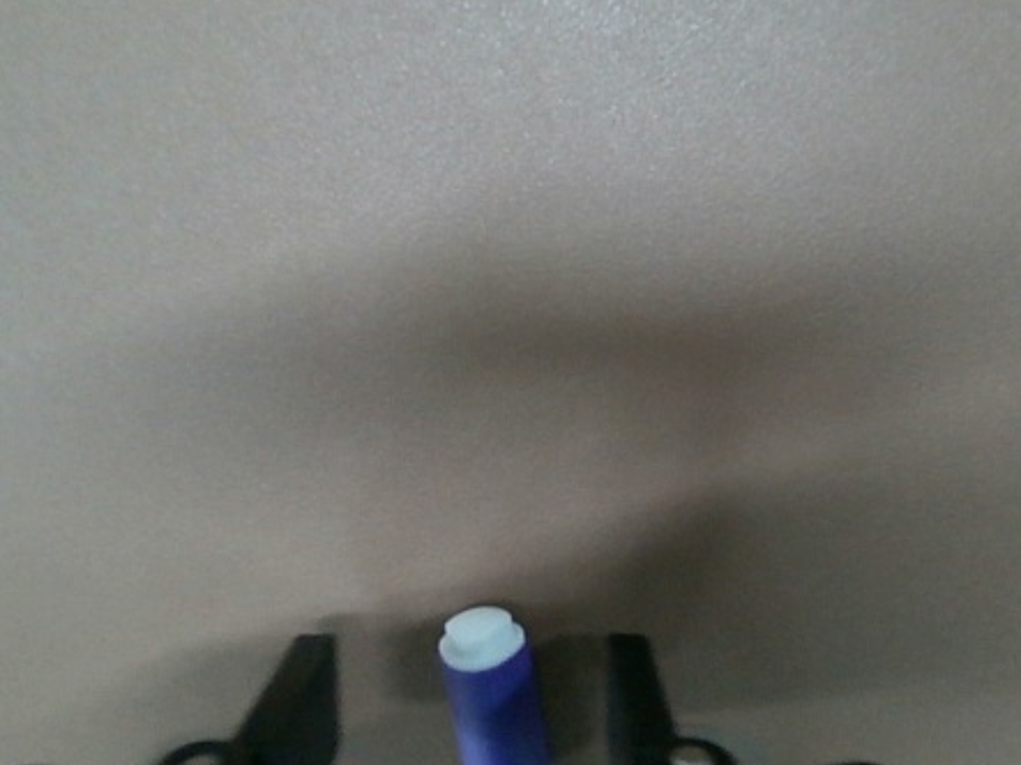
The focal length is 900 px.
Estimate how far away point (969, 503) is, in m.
0.147
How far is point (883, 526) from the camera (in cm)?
14.9
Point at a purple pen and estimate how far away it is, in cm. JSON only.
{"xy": [498, 743], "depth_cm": 14.9}
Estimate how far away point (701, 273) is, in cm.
14.3
